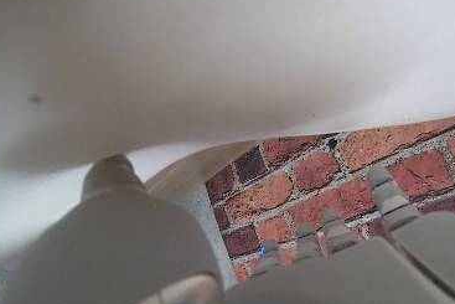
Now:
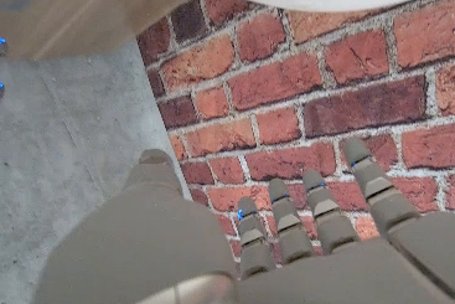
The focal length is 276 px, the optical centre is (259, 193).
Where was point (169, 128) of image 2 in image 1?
[233, 257]
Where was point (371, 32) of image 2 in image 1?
[426, 154]
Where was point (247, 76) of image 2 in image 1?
[306, 203]
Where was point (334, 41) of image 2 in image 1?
[389, 165]
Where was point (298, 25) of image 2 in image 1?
[350, 156]
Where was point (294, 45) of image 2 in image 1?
[349, 173]
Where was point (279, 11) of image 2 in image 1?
[331, 148]
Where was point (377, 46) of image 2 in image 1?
[435, 164]
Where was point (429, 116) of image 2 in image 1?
out of view
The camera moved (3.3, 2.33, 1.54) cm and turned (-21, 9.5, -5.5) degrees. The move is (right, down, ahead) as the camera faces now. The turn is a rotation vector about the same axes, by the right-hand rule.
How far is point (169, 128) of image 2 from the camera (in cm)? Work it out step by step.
In image 1: (233, 257)
Lens distortion: small, but non-square pixels can throw off triangulation
Depth ≈ 65.6 cm
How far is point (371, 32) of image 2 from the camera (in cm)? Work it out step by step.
In image 1: (426, 154)
Lens distortion: small, but non-square pixels can throw off triangulation
Depth ≈ 37.6 cm
